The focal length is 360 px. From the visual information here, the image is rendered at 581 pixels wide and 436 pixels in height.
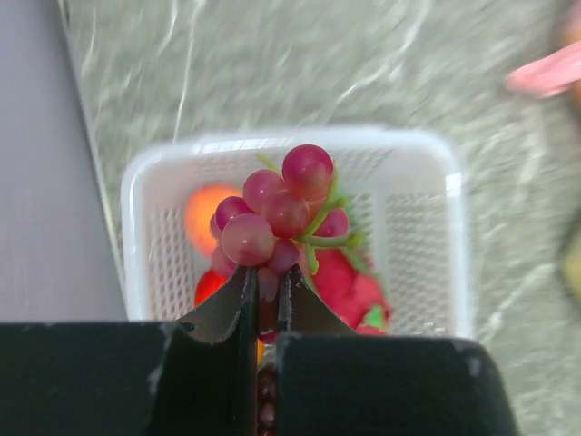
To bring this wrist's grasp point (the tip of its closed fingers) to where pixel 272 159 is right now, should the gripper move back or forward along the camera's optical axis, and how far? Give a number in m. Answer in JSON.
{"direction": "forward", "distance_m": 0.132}

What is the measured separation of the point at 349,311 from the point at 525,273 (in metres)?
0.246

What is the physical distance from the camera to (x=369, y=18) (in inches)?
14.67

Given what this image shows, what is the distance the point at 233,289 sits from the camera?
0.102 m

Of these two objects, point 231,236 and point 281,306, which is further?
point 231,236

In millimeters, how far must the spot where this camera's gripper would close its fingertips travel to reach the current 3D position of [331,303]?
151

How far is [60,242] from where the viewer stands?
0.315 m

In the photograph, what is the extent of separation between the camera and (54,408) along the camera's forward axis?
0.029 metres

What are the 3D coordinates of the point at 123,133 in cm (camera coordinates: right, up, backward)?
(-17.0, 8.9, -36.1)

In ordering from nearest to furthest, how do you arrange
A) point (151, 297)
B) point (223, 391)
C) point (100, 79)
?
point (223, 391) → point (151, 297) → point (100, 79)

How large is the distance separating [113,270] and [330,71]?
1.030ft

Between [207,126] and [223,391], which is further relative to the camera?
[207,126]

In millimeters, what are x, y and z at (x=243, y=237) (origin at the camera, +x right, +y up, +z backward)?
(-16, -6, -123)

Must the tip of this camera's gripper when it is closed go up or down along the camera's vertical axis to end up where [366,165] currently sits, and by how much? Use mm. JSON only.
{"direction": "up", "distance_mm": 66}

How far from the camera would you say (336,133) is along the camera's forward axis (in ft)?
0.893

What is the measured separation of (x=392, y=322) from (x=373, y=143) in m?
0.199

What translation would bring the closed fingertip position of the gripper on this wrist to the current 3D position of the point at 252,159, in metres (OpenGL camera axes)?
(-0.023, 0.066, -0.134)

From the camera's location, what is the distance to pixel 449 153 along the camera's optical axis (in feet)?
0.911

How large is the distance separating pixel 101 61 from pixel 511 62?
436mm

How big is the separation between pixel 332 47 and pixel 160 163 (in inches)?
8.88

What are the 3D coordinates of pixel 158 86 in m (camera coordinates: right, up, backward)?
(-0.134, 0.137, -0.361)

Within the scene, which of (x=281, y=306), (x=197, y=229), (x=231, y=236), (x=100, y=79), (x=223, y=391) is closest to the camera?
(x=223, y=391)

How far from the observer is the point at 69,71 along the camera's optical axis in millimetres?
366

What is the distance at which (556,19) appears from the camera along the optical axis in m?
0.386

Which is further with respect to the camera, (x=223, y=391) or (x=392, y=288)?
(x=392, y=288)

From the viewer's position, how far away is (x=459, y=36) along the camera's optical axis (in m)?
0.380

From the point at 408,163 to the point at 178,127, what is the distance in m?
0.230
